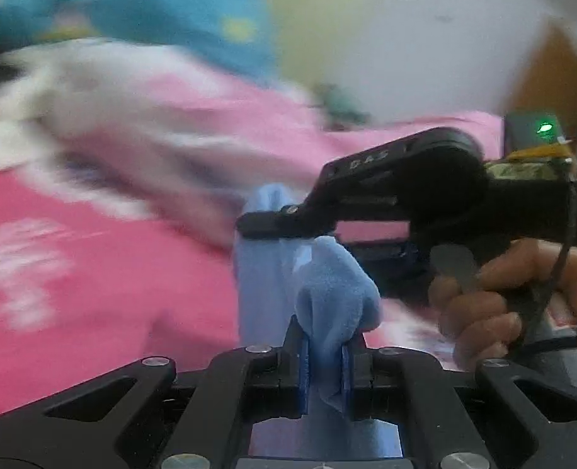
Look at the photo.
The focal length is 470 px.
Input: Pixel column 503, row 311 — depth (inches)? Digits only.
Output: 7.8
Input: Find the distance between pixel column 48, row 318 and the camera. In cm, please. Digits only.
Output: 29.0
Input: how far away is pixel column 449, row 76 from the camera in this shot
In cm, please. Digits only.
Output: 261.8
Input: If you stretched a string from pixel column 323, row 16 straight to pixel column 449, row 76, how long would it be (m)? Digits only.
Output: 0.922
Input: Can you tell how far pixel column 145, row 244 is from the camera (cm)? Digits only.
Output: 50.8
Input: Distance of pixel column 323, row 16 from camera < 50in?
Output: no
